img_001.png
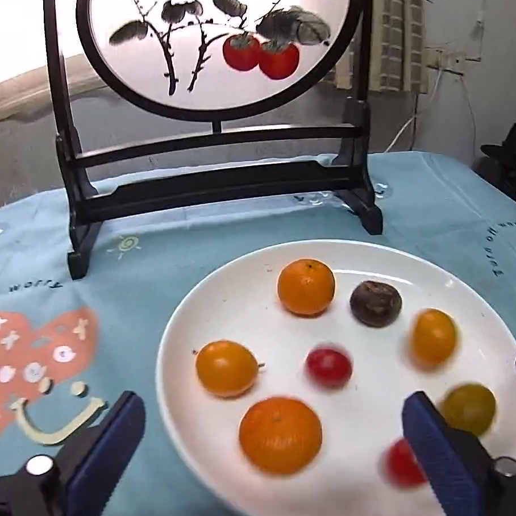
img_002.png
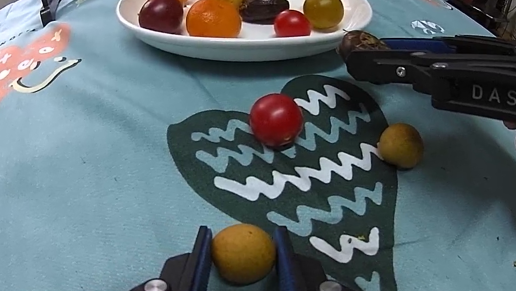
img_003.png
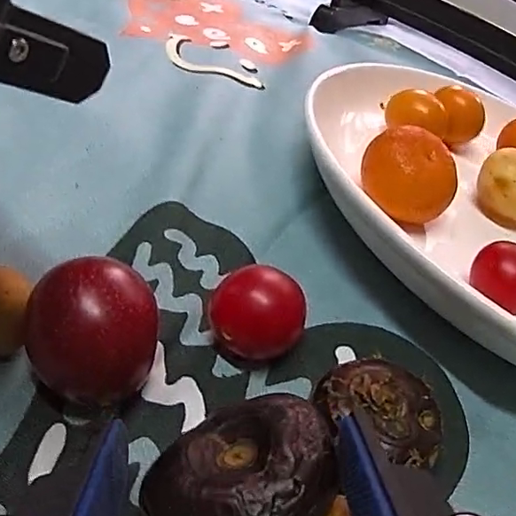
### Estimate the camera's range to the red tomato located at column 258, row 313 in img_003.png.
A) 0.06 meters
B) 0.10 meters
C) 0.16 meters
C) 0.16 meters

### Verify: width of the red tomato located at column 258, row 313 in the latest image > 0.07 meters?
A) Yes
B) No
B) No

